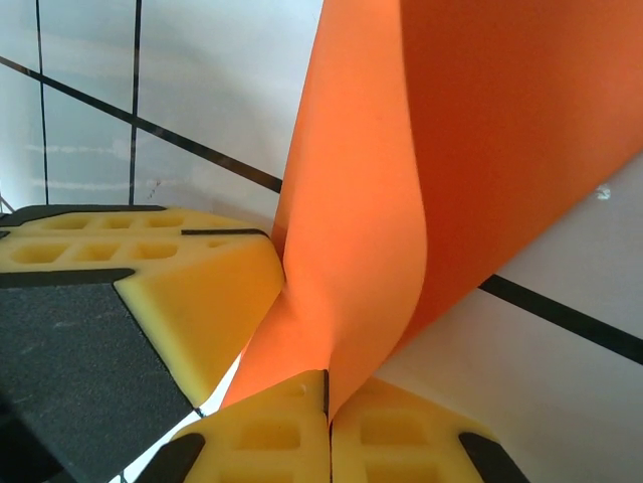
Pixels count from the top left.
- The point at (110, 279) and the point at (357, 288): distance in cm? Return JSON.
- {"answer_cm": 4.8}
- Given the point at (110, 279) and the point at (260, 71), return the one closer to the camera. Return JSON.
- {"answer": "point at (110, 279)"}
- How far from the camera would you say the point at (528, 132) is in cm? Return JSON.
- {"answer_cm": 6.2}
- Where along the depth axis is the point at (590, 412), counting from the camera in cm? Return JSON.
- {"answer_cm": 6.9}
